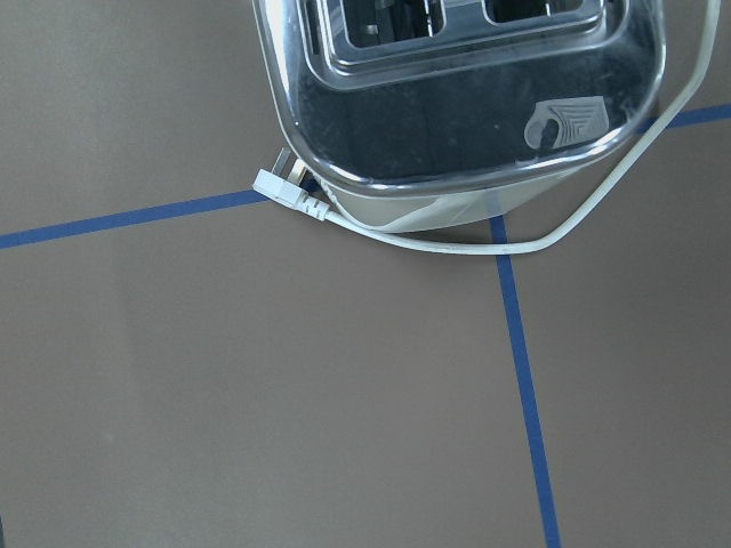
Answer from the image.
Estimate depth: the spot at column 177, row 531. I need it in inches. Number only. Answer: 15.6
Let me know the depth of the spot at column 557, row 396. I need it in inches. Number only. Answer: 15.0
Would you say the spot at column 418, row 210 or the spot at column 603, row 18 is farther from the camera? Answer: spot at column 418, row 210
How far is the spot at column 584, row 414 from where the picture was taken in inches? Number only. Answer: 15.0
How far would I have to move to get from the spot at column 233, row 509 to the spot at column 557, row 396 in a straight line in inches? Number only. Answer: 9.9
For this image, determine the depth of the spot at column 179, row 335. I need it in inches. Number only. Answer: 15.6
